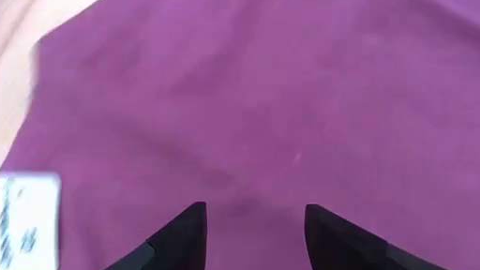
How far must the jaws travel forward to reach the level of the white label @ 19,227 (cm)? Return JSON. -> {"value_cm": 2.9}
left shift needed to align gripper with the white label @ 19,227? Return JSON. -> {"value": true}
